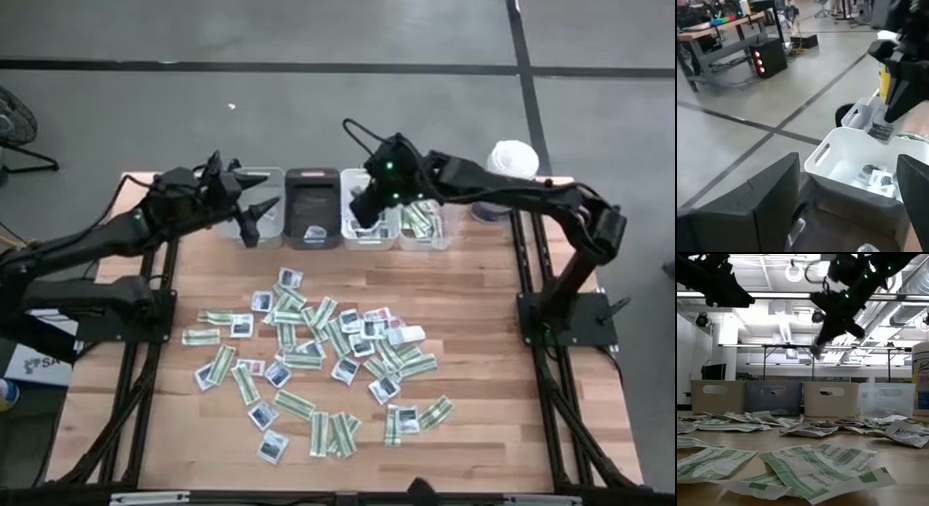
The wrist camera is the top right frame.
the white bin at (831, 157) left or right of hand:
left
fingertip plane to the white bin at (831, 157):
31.9 cm
